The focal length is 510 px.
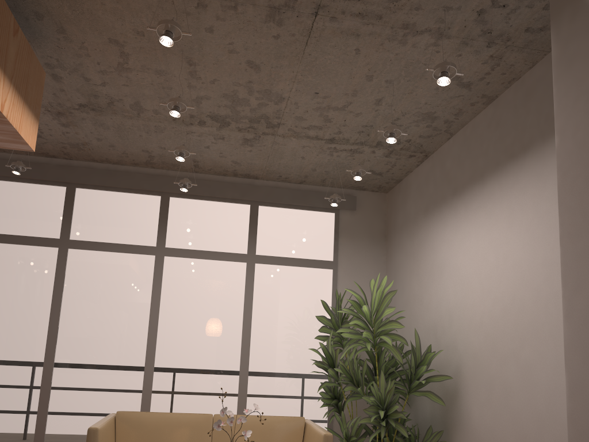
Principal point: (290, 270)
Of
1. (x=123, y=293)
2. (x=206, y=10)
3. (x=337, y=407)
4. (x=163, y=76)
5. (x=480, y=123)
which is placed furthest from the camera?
(x=123, y=293)

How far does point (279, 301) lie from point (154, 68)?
290 centimetres

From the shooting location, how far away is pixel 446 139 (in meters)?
4.68

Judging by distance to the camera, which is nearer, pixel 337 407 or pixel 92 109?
pixel 92 109

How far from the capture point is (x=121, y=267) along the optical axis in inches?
220

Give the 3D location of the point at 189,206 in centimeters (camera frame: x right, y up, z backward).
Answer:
(-116, 73, -581)

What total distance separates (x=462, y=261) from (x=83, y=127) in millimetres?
3679

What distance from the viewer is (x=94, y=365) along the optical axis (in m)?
5.37

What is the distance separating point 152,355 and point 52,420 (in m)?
1.18

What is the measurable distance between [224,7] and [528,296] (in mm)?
2649

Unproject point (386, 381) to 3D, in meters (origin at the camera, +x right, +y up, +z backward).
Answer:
(0.88, -1.03, -4.69)

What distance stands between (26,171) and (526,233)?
500 centimetres

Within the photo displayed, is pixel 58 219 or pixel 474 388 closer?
pixel 474 388

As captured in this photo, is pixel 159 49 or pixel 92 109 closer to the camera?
pixel 159 49

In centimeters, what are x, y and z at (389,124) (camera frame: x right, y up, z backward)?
(86, 128, -444)

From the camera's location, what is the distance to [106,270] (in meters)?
5.54

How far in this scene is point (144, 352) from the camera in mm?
5479

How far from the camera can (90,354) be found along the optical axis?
538cm

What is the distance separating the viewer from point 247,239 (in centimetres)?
587

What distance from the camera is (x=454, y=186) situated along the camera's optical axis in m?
4.52

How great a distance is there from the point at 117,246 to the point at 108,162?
3.13 feet

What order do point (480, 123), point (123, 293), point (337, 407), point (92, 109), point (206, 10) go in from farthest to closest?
point (123, 293) → point (337, 407) → point (92, 109) → point (480, 123) → point (206, 10)

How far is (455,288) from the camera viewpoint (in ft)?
14.3
